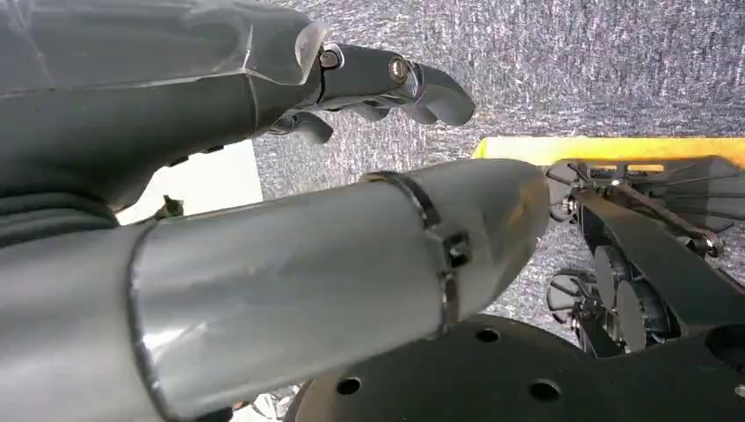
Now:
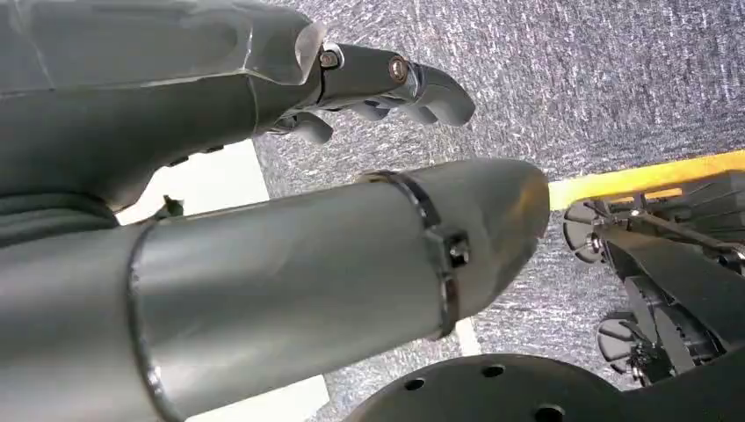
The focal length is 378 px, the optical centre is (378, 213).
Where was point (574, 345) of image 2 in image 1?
[523, 292]
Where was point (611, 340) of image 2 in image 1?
[559, 293]
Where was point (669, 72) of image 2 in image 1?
[690, 43]
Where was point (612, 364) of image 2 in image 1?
[554, 313]
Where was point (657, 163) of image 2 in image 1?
[649, 136]
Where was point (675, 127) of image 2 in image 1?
[676, 103]
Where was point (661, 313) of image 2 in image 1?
[627, 286]
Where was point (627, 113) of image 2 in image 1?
[635, 80]
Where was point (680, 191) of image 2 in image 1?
[662, 167]
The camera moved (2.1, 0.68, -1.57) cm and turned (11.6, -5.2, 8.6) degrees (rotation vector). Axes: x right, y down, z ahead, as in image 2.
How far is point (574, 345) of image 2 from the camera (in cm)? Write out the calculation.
Same point in image 1: (523, 292)
Lens distortion: small
With the camera's turn undone = (523, 292) rotated by (-11.6, 5.2, -8.6) degrees = (592, 353)
Shift in x = 592 - 574 = 18 px
Pixels from centre = 592 - 378 = 214 px
Depth = (focal length × move right - pixels from centre × move ahead) / shift = (378 × 2.1 - 214 × (-1.57)) / 18 = (793.8 - (-335.98)) / 18 = 1129.78 / 18 = 62.8 cm
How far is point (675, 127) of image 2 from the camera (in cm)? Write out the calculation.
Same point in image 1: (676, 103)
Lens distortion: small
With the camera's turn undone = (676, 103) rotated by (-11.6, 5.2, -8.6) degrees = (703, 131)
Shift in x = 703 - 675 = 28 px
Pixels from centre = 703 - 378 = 325 px
Depth = (focal length × move right - pixels from centre × move ahead) / shift = (378 × 2.1 - 325 × (-1.57)) / 28 = (793.8 - (-510.25)) / 28 = 1304.05 / 28 = 46.6 cm
